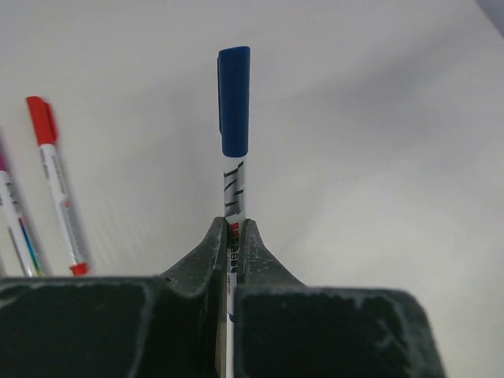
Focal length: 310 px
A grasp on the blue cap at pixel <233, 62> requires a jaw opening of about 1.1 centimetres.
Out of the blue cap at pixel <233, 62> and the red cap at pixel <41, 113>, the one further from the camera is the red cap.
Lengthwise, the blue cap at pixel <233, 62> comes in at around 4.1 centimetres.
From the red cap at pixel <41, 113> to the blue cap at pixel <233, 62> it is 19.3 centimetres.
